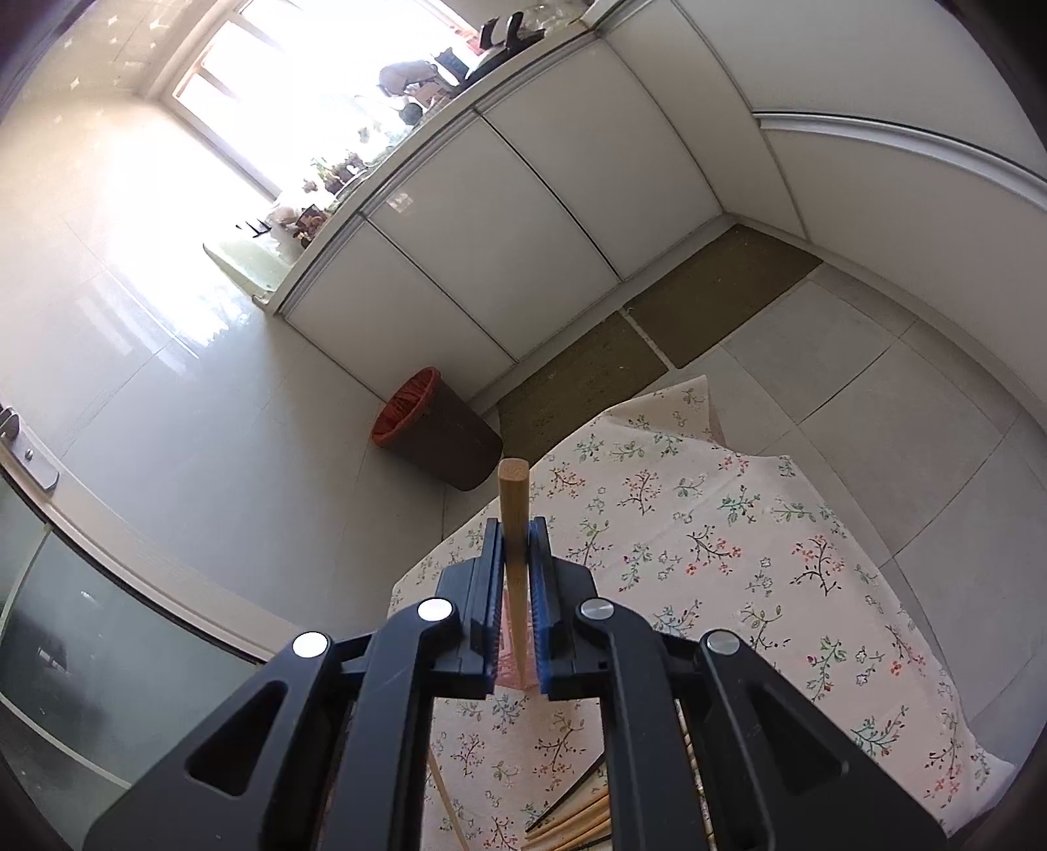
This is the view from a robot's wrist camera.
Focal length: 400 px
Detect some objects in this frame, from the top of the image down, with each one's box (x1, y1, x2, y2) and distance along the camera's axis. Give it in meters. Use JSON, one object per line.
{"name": "white cabinet", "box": [485, 42, 720, 278], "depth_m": 0.815}
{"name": "white cabinet", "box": [370, 118, 617, 359], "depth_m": 0.939}
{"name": "white cabinet", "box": [288, 222, 512, 399], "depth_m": 1.064}
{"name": "brown floor mat", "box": [626, 225, 821, 367], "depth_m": 0.953}
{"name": "brown floor mat", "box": [498, 313, 667, 465], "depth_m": 1.054}
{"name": "brown trash can", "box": [371, 367, 503, 491], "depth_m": 0.995}

